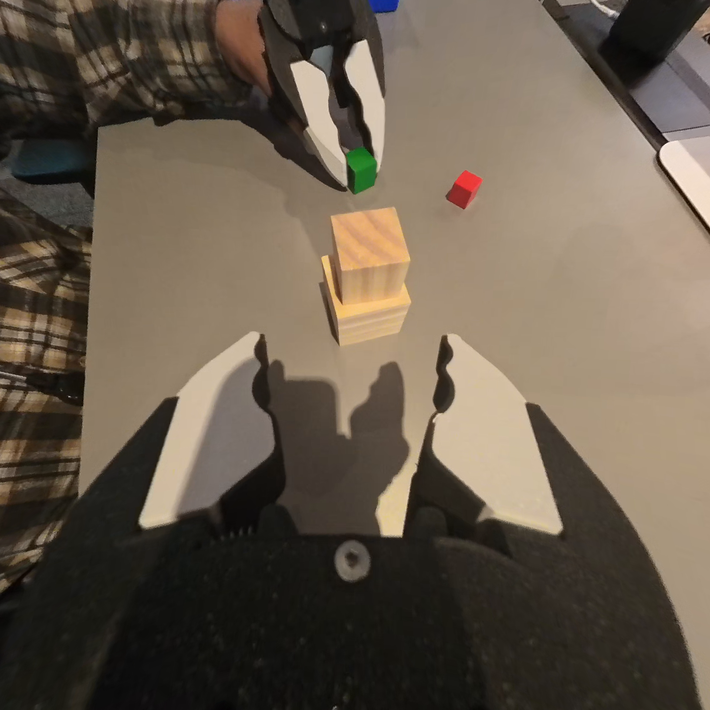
Of the spot at (678, 559) and the blue cube @ (382, 4), the one in front from the camera's view is the spot at (678, 559).
Of the spot at (151, 202) and the spot at (554, 451), the camera is farther from the spot at (151, 202).
Straight-line distance, the blue cube @ (382, 4) to the spot at (554, 451): 57.7 cm.
